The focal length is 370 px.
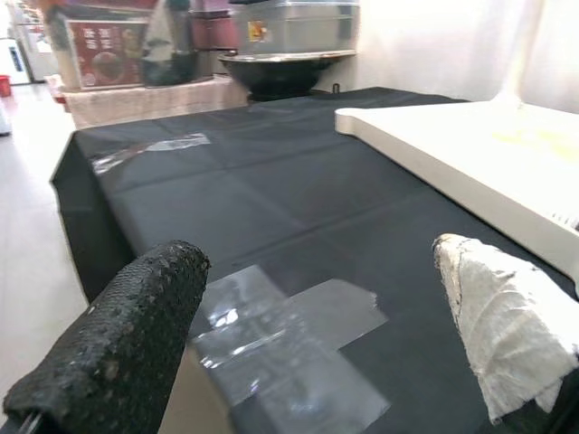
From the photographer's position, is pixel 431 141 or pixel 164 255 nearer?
pixel 164 255

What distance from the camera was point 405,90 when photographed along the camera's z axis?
100.9 cm

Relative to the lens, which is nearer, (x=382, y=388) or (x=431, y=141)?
(x=382, y=388)

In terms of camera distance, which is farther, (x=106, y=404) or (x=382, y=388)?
(x=382, y=388)

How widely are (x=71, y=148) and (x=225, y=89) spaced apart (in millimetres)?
683

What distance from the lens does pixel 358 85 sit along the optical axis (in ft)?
3.767

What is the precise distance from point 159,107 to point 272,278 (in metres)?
1.061

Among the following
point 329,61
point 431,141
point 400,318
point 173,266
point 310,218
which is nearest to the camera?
point 173,266

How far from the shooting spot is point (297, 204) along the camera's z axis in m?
0.399

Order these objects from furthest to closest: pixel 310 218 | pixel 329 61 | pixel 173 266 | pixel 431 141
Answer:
pixel 329 61
pixel 431 141
pixel 310 218
pixel 173 266

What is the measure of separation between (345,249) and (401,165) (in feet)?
0.748

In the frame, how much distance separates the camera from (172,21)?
1154 mm

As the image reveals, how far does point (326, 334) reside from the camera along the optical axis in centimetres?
23.5

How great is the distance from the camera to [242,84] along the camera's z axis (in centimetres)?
110.0

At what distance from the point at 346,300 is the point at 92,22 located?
1157 millimetres

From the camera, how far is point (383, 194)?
1.371 ft

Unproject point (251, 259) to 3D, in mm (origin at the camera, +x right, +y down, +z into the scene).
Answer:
(-38, 36, 311)

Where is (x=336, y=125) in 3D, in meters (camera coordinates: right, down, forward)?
(0.072, -0.161, 0.647)

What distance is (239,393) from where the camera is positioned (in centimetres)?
20.0

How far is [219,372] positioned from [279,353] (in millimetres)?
36

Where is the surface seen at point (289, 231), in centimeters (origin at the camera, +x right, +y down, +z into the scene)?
(-0.7, 1.4, 35.1)

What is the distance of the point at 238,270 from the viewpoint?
0.297m

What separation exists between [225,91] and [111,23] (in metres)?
0.383
